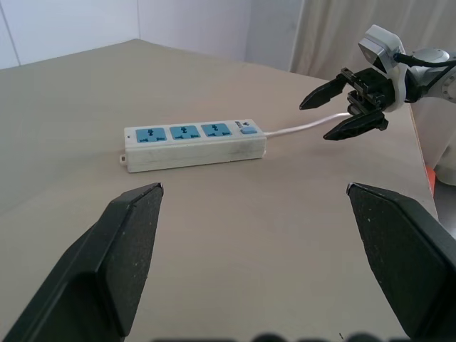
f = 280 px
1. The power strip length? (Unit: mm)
About 179 mm
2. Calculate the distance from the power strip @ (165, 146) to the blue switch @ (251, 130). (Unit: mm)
About 117 mm
